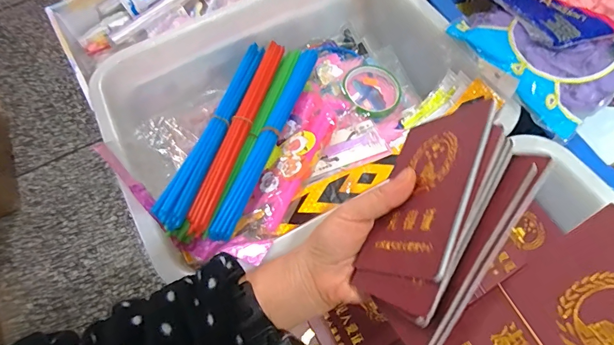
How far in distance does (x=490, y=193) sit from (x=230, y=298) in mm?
203

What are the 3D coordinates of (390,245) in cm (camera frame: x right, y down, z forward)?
(5.6, 4.9, 26.6)

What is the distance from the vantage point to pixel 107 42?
655 mm

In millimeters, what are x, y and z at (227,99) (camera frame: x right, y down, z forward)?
(-104, -95, 519)

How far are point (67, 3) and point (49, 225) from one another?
742 mm

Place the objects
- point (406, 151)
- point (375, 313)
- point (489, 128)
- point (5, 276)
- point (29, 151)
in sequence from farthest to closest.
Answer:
point (29, 151), point (5, 276), point (375, 313), point (406, 151), point (489, 128)

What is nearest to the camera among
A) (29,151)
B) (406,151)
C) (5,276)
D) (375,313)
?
(406,151)

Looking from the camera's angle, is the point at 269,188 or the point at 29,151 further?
the point at 29,151

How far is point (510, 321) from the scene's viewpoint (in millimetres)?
201

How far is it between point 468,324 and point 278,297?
0.480 feet

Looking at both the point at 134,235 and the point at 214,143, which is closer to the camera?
the point at 214,143

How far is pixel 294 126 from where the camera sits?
0.519 metres

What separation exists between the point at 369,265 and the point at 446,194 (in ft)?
0.242

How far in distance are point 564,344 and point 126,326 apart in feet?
0.963

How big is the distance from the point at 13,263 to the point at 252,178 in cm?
101.8

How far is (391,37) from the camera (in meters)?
0.654

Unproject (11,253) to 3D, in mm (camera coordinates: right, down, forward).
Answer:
(-833, 228, 1122)

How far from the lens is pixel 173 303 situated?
313 mm

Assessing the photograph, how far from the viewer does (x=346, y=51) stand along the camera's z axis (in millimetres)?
639

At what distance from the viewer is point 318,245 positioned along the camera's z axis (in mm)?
297

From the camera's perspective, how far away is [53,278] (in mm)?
1084

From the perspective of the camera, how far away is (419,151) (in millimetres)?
289
